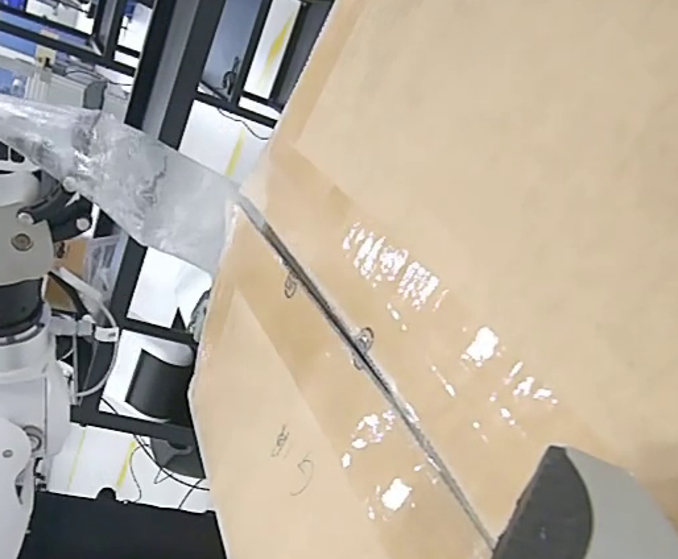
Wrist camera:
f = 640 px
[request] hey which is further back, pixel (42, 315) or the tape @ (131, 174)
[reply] Pixel (42, 315) is the more distant one.
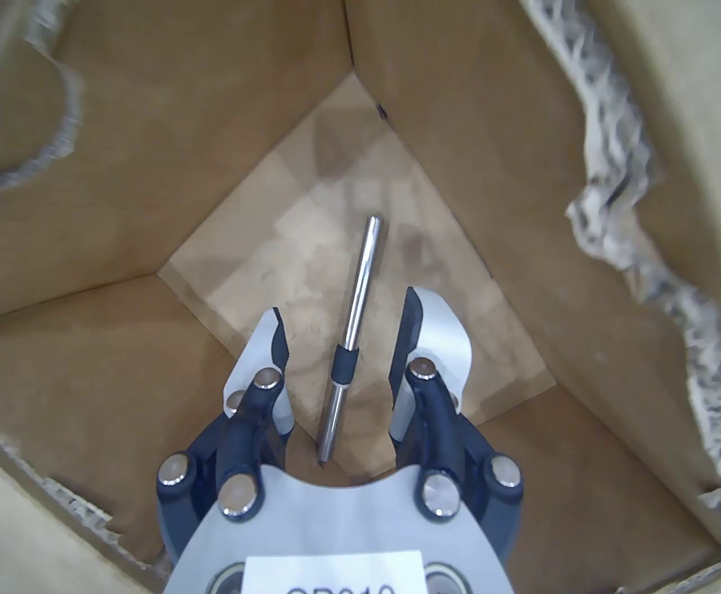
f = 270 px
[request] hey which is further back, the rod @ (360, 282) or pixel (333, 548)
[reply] The rod @ (360, 282) is the more distant one.
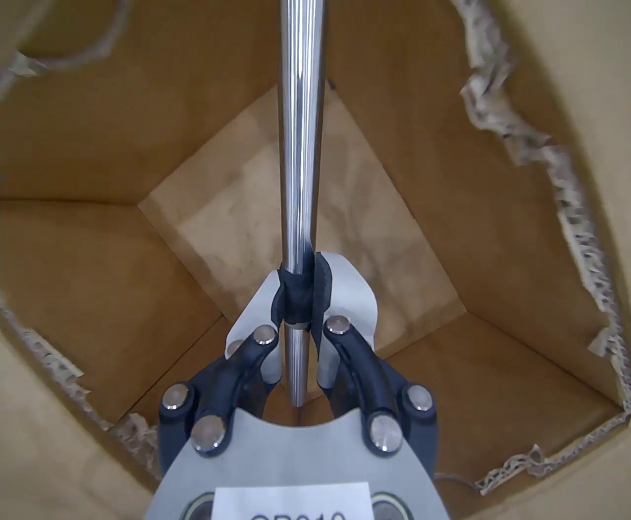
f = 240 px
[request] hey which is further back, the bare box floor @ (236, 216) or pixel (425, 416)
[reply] The bare box floor @ (236, 216) is the more distant one.
